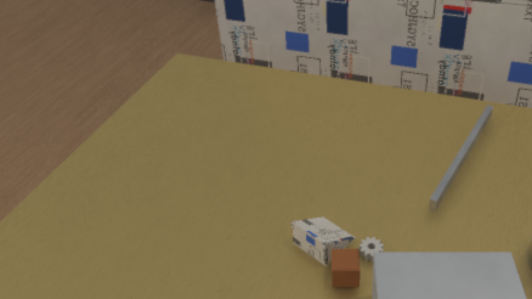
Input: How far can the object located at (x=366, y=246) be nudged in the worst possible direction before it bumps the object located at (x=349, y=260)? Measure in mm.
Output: 10
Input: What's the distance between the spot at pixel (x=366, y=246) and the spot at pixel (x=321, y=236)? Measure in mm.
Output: 53
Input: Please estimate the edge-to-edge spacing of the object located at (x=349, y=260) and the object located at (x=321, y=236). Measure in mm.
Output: 4
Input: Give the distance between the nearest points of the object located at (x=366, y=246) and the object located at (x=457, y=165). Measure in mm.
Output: 84
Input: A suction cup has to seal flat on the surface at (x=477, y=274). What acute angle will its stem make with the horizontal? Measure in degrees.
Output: 90
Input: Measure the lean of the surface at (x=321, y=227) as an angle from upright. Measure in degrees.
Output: 55
